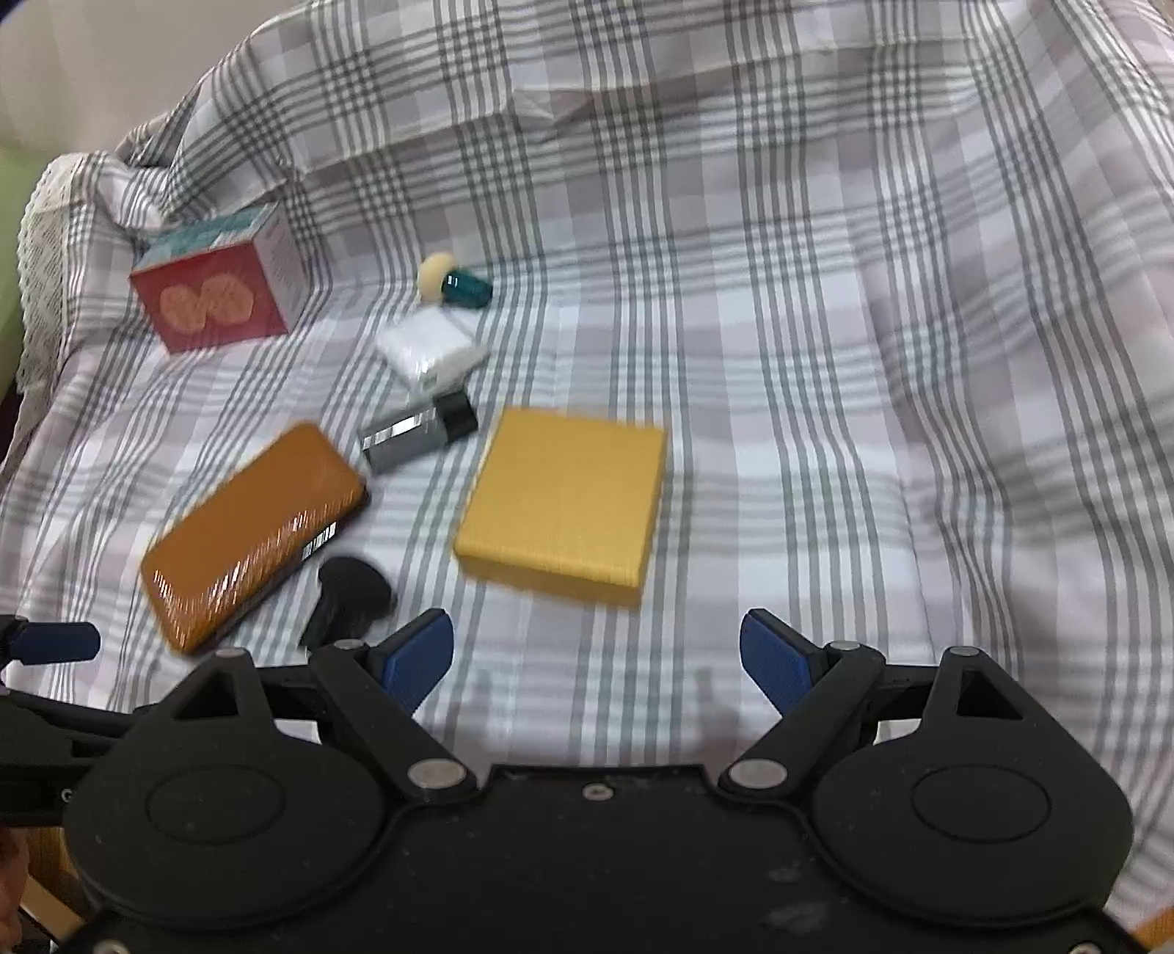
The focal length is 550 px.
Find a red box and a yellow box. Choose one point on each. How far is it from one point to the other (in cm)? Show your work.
Red box: pixel (220, 290), depth: about 33.0 cm
Yellow box: pixel (566, 507), depth: about 24.5 cm
Gap in the image plane: about 32.2 cm
Depth gap = 33.0 - 24.5 = 8.5 cm
Distance = sqrt(gap in the image plane^2 + depth gap^2) = sqrt(32.2^2 + 8.5^2) = 33.3 cm
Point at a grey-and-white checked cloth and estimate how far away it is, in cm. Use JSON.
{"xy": [808, 368], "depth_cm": 32.7}
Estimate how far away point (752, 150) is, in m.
0.300
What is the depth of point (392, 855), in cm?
4.2
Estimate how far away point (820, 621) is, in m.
0.236
